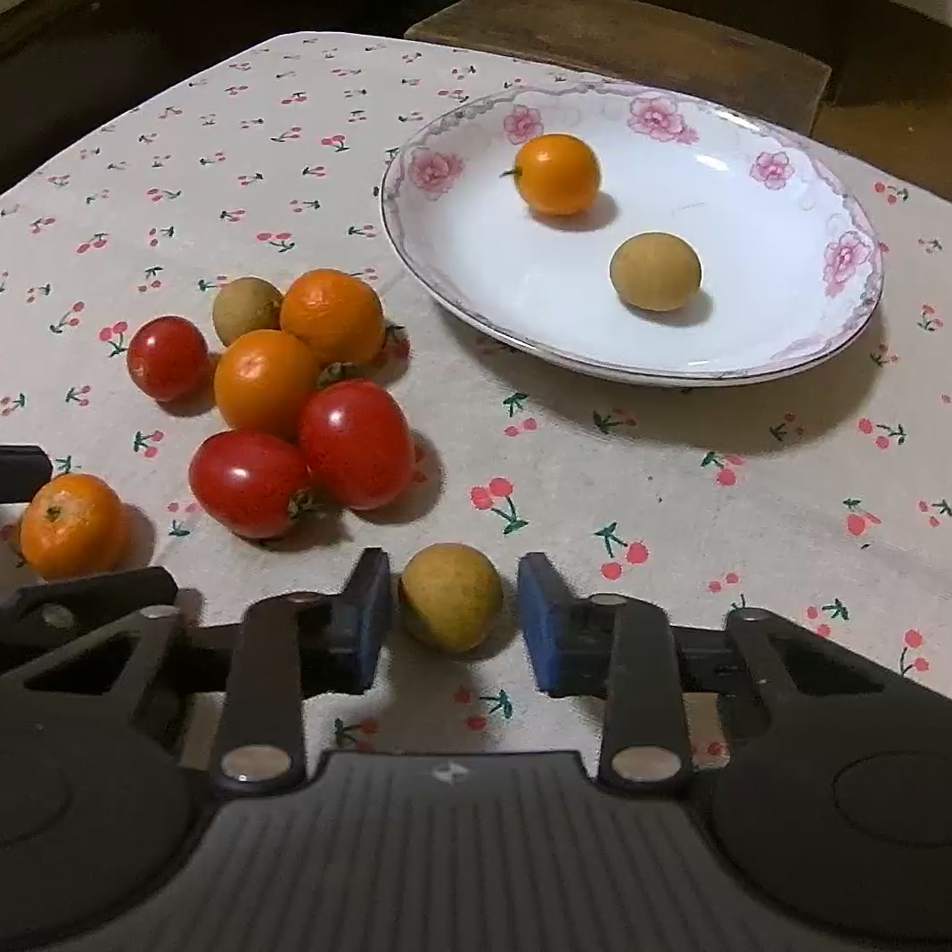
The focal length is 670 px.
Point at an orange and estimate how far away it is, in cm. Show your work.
Location: (332, 310)
Opposite edges: (296, 280), (376, 354)
Size in pixels = √((376 − 296)² + (354 − 280)²) = 109 px
True size ≈ 3.5 cm
Distance from the camera = focal length × true size / size in pixels = 670 × 3.5 / 109 = 21.5 cm
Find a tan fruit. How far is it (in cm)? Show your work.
Location: (451, 592)
Opposite edges: (451, 543), (451, 652)
Size in pixels = 652 − 543 = 109 px
True size ≈ 2.7 cm
Distance from the camera = focal length × true size / size in pixels = 670 × 2.7 / 109 = 16.6 cm
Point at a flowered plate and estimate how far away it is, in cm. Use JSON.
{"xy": [788, 250], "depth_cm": 23.5}
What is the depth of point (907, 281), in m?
0.237
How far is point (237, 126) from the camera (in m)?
0.334
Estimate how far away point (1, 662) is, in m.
0.099
